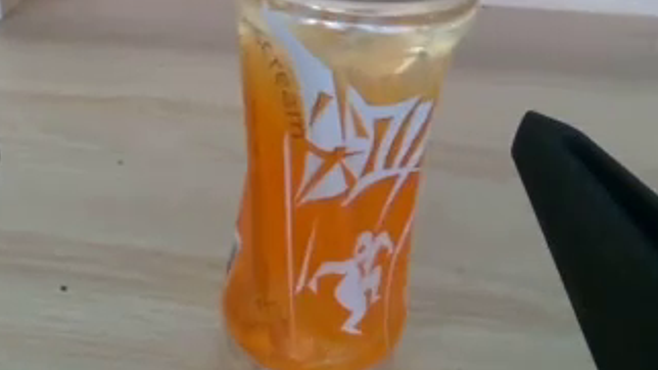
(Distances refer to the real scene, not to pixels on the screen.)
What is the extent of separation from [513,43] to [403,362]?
328mm

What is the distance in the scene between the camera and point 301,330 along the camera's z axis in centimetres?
23.1

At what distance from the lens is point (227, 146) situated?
386mm

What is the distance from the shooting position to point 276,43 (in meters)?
0.165

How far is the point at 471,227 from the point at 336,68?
202mm

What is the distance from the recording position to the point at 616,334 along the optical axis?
3.98 inches

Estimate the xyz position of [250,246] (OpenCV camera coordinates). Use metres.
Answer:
(-0.026, 0.021, 0.223)

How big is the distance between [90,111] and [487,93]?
0.259 meters

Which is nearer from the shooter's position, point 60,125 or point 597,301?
point 597,301

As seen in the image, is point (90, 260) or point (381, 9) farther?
point (90, 260)

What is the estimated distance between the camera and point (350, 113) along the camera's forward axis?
0.567 ft

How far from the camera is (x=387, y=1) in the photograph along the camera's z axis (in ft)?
0.509

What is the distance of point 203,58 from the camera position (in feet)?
1.557

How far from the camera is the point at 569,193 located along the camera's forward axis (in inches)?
4.43

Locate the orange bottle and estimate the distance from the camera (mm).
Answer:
(348,144), 180 mm

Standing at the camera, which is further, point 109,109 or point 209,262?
point 109,109

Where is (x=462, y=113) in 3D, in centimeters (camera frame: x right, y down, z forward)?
(8.2, -4.5, 44.0)
